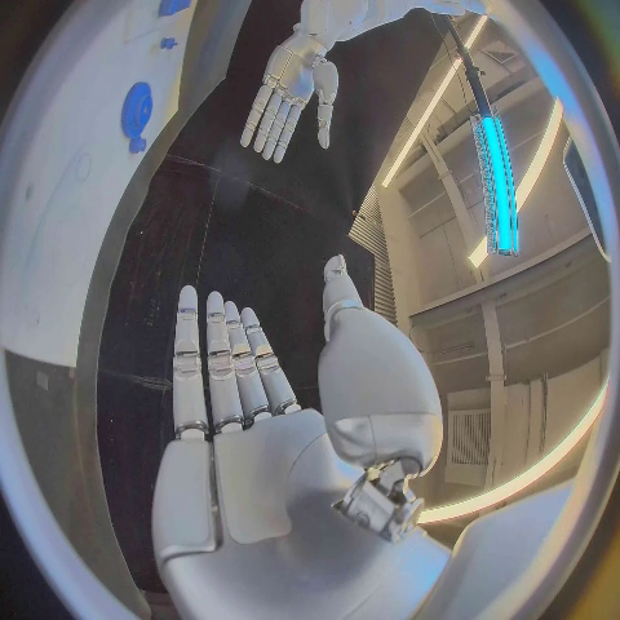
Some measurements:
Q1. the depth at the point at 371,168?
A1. 0.844 metres

